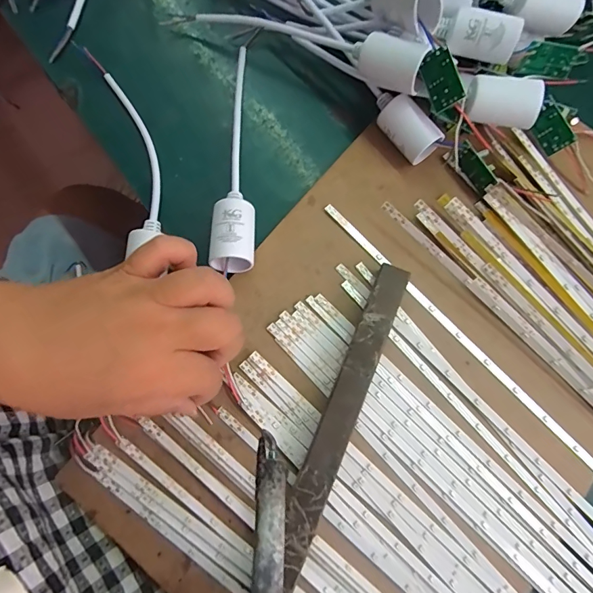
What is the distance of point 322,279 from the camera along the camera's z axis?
277 millimetres

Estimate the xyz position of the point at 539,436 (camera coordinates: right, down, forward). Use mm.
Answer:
(156, 90, 256)

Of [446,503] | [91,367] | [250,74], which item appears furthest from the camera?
[250,74]

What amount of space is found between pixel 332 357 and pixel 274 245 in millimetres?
87

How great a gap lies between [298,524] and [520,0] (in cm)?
36.1

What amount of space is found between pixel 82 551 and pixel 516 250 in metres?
0.339

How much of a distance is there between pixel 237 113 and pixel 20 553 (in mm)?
294

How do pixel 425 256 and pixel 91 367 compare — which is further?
pixel 425 256

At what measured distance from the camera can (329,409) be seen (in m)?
0.243

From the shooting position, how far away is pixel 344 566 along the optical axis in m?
0.237

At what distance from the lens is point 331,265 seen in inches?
11.03

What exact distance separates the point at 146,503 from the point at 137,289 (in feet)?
0.438

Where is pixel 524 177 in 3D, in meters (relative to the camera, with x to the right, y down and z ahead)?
(0.164, -0.086, 0.287)

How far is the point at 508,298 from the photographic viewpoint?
0.873 feet

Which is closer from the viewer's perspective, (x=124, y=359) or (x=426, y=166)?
(x=124, y=359)

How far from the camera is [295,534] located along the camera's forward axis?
0.734 feet

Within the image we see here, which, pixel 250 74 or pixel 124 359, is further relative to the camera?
pixel 250 74

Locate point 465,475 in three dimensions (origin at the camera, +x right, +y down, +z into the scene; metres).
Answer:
(0.106, 0.112, 0.251)

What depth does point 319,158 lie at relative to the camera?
0.987ft

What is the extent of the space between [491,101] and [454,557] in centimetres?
28.6

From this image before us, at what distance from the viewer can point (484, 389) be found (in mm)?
262

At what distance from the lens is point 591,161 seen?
0.298 m

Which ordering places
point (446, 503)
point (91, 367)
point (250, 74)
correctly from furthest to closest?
1. point (250, 74)
2. point (446, 503)
3. point (91, 367)
